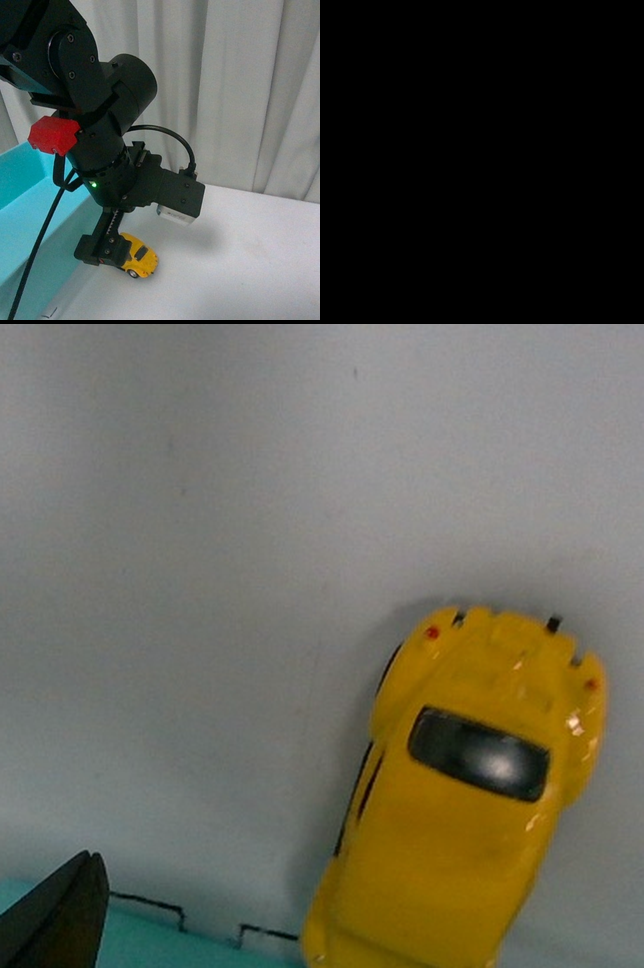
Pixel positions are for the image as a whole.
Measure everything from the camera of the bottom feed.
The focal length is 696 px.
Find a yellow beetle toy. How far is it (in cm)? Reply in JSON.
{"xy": [461, 824], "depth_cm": 12.3}
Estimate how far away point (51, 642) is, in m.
0.181
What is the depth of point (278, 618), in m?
0.161
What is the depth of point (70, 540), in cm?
16.8
